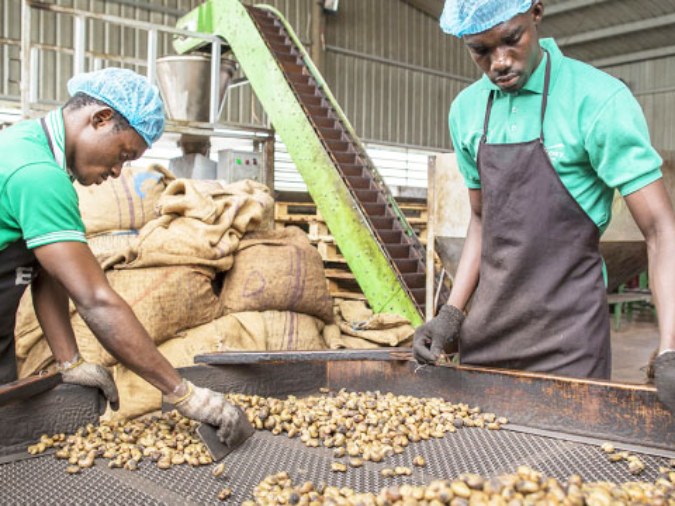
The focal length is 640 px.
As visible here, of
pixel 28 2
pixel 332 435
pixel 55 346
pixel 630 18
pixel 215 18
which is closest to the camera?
pixel 332 435

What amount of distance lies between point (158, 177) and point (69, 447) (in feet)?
8.43

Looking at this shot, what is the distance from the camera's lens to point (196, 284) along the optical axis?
3.25m

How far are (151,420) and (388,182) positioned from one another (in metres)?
11.3

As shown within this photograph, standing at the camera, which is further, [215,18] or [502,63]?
[215,18]

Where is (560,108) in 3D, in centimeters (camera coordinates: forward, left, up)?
(160, -57, 37)

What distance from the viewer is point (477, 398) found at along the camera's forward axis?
1675 mm

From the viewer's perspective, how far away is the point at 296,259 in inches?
142

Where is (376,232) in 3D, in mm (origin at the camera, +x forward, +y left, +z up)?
(4117, -252, 132)

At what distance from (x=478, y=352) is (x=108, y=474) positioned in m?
1.02

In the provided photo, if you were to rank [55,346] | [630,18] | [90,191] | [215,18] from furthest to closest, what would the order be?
[630,18] > [215,18] > [90,191] > [55,346]

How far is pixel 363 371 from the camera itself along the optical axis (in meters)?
1.92

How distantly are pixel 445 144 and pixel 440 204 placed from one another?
951 centimetres

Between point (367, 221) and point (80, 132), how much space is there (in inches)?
102

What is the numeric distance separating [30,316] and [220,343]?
93 centimetres

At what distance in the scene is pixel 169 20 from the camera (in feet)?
34.1

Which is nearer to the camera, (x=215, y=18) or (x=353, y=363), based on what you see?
(x=353, y=363)

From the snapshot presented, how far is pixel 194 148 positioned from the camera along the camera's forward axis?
6.04 metres

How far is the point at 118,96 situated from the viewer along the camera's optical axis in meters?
1.68

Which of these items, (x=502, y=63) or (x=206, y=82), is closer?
(x=502, y=63)

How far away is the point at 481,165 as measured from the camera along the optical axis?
1.78 metres

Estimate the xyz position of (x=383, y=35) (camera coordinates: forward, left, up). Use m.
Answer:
(12.48, -0.90, 4.25)

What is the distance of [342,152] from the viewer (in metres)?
4.59
